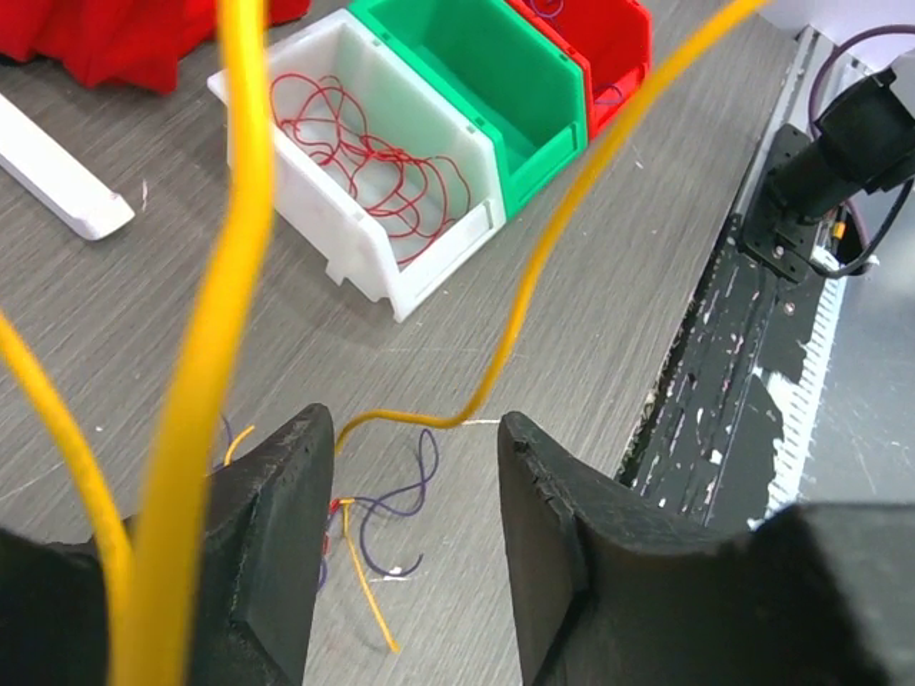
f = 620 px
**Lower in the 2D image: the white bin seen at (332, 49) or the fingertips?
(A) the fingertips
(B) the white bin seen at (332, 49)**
A

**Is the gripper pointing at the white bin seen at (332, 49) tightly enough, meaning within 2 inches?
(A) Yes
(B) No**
B

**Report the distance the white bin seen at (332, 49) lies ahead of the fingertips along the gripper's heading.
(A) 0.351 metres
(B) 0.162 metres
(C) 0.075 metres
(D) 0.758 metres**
A

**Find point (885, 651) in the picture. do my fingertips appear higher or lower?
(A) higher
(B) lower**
A

